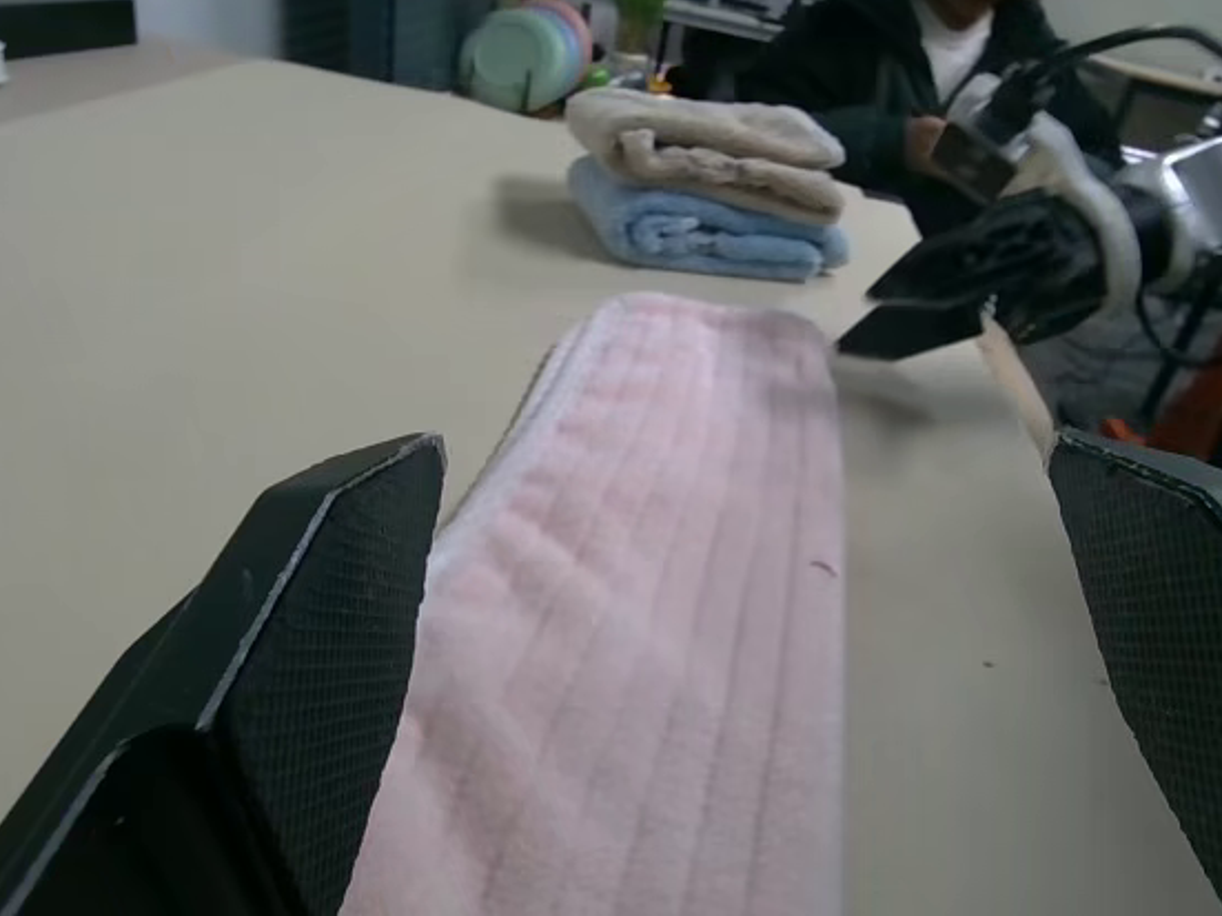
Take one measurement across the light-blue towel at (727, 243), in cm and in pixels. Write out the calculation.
Physical span ~ 15.8 cm
Edges: (577, 201), (822, 270)
Span in pixels = sqrt((822 - 577)**2 + (270 - 201)**2) = 255 px
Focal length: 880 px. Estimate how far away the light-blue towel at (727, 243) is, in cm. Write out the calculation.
Depth = focal length * physical span / span in pixels = 880 * 15.8 / 255 = 54.5 cm
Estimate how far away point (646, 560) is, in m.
0.270
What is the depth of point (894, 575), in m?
0.290
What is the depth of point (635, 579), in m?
0.260
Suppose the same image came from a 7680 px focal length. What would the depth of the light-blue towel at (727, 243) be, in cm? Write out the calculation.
Depth = focal length * physical span / span in pixels = 7680 * 15.8 / 255 = 475.9 cm
